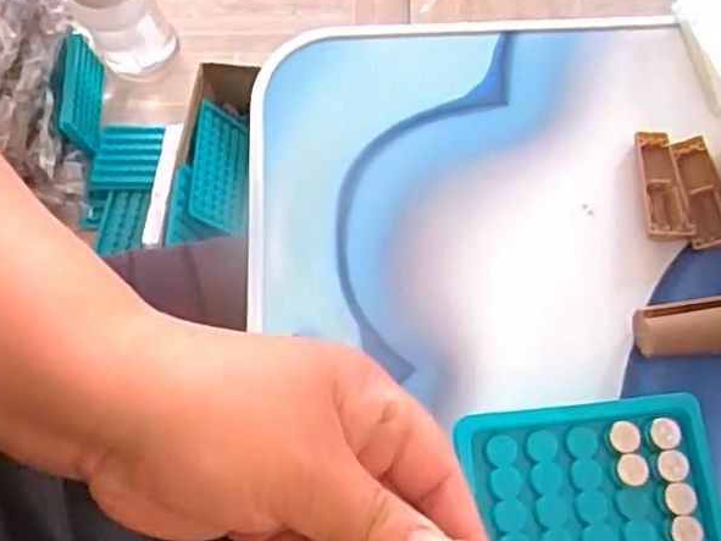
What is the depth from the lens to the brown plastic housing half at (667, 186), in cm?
32.4
